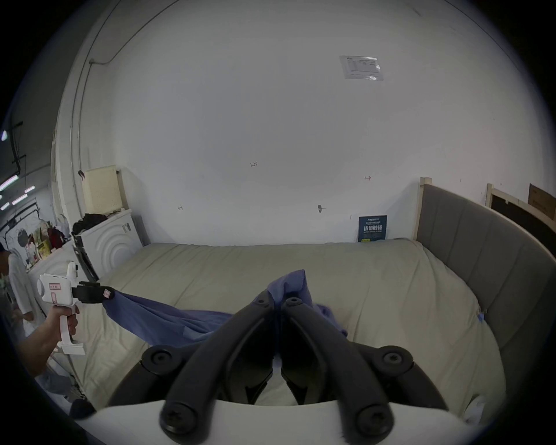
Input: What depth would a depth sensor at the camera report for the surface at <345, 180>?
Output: 802 millimeters, roughly.
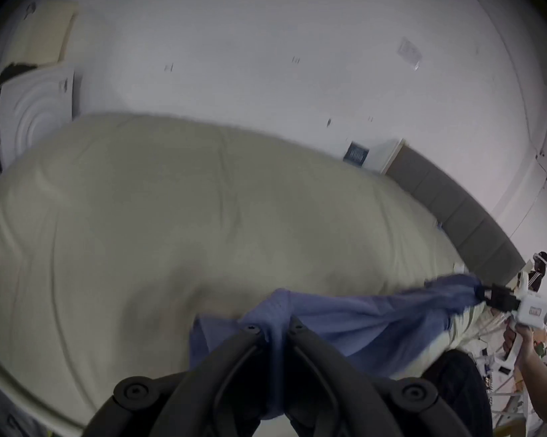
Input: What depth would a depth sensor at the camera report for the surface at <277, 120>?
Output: 1049 millimeters, roughly.
